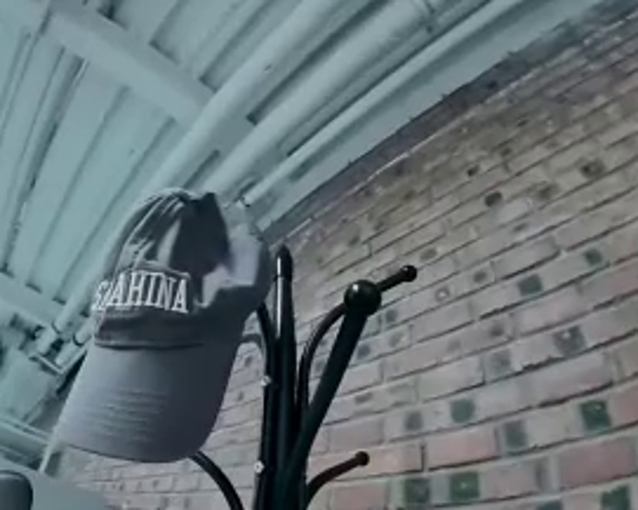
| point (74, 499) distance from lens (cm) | 76.6 |
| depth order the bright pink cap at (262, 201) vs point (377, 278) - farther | no bright pink cap in view |
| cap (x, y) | (158, 346) |
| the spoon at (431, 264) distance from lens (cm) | not in the image |
